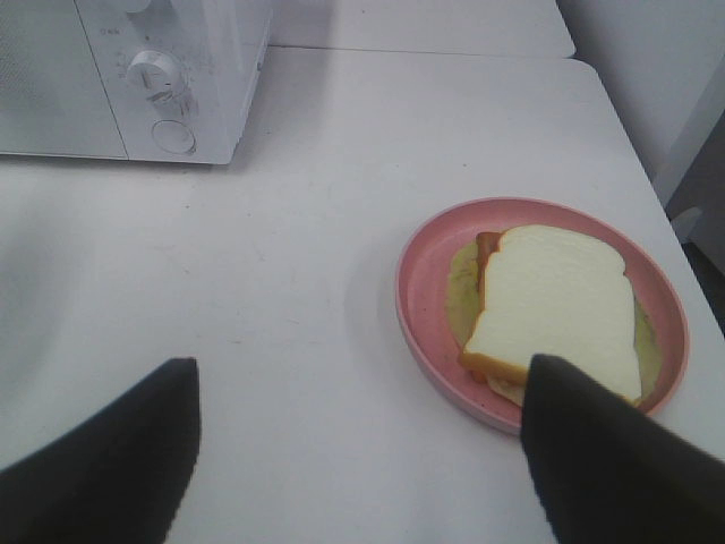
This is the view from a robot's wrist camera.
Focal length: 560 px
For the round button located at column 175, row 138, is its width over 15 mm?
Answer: Yes.
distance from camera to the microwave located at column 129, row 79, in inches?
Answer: Around 17.3 in.
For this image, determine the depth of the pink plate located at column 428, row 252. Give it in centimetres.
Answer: Around 45.7 cm.
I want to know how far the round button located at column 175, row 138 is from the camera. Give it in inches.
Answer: Around 19.7 in.
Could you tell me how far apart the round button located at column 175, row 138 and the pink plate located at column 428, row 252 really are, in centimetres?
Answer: Around 24.4 cm.
